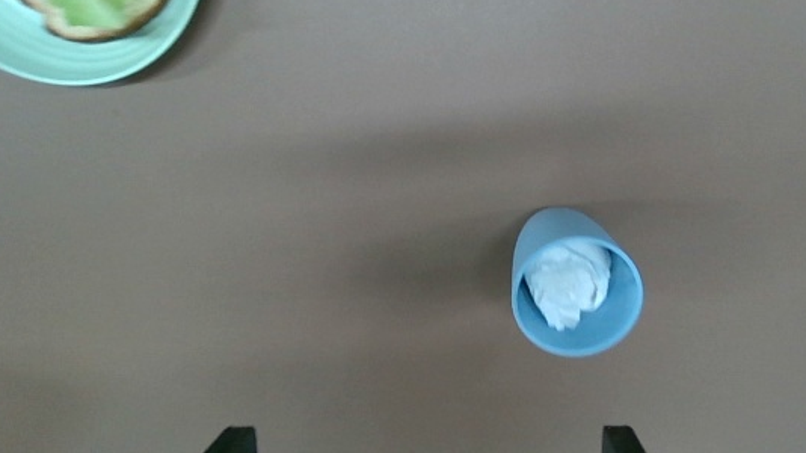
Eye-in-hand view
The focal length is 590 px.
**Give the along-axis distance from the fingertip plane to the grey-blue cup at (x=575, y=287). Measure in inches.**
Depth-wise, along the approach, the grey-blue cup at (x=575, y=287) lies in front of the fingers by 9.1 in.

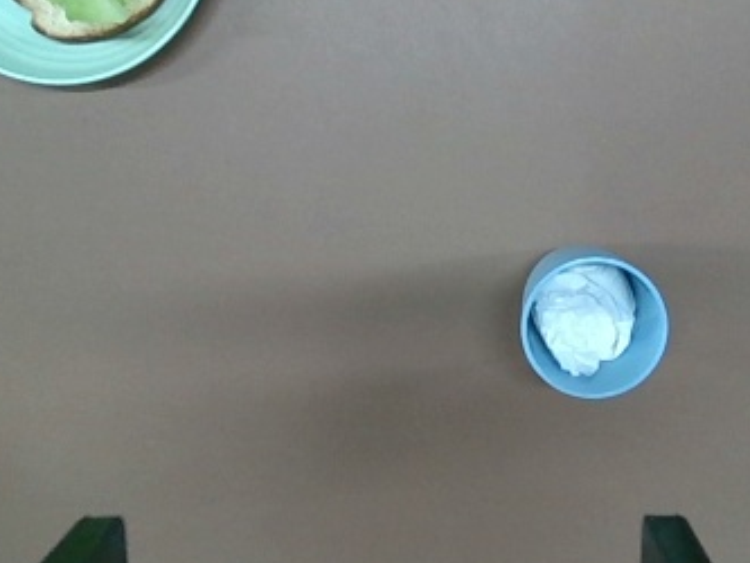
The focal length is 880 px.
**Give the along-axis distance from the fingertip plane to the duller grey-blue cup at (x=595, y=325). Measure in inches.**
Depth-wise, along the approach, the duller grey-blue cup at (x=595, y=325) lies in front of the fingers by 13.6 in.

